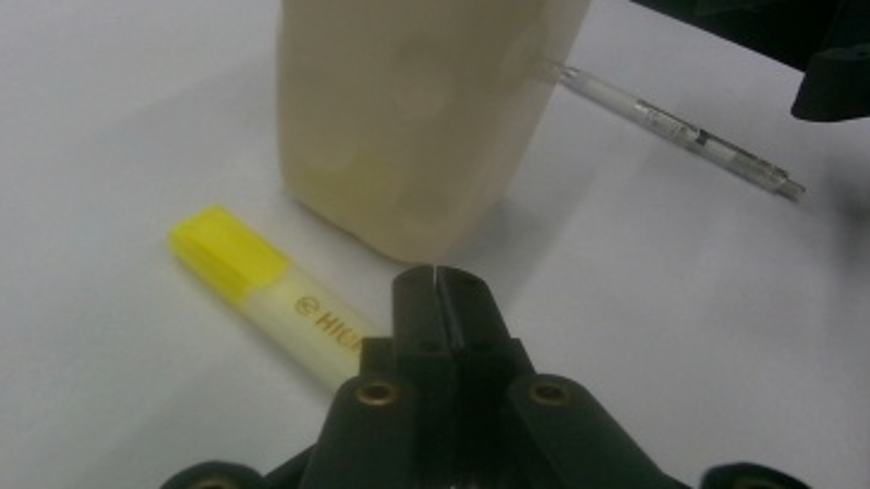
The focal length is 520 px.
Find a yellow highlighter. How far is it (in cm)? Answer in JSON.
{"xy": [279, 296], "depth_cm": 16.7}
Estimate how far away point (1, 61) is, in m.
0.242
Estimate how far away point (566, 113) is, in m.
0.291
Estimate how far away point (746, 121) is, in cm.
32.1
